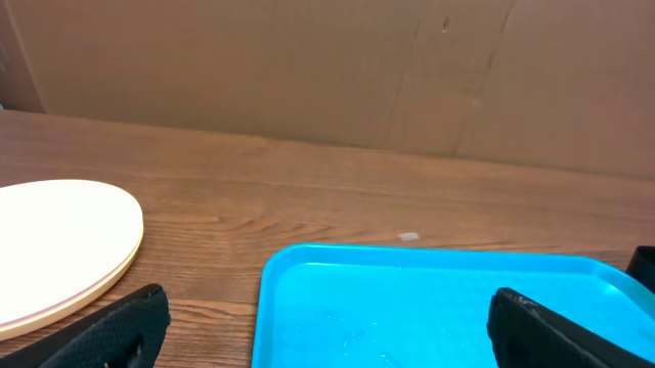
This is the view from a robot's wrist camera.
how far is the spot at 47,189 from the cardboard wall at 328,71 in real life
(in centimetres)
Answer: 41.6 cm
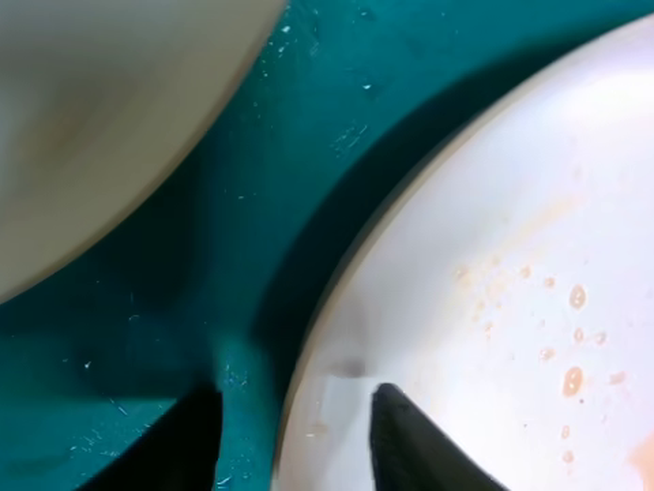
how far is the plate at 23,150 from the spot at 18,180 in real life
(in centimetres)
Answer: 0.5 cm
